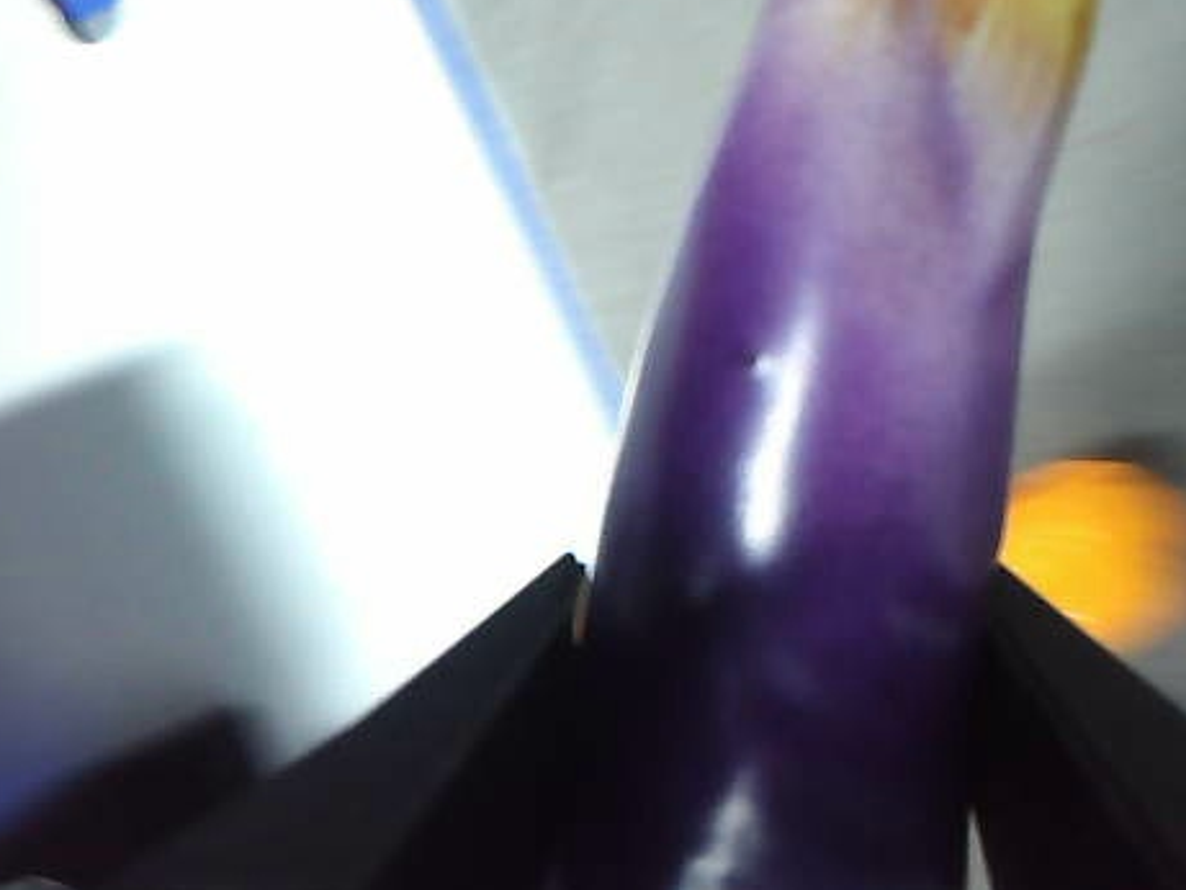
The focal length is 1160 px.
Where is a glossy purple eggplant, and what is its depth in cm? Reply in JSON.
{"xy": [819, 466], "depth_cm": 8.8}
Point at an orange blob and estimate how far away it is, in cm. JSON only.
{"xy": [1102, 554], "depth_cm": 27.1}
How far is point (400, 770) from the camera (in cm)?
7.9
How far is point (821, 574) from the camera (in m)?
0.087
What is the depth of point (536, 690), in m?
0.096
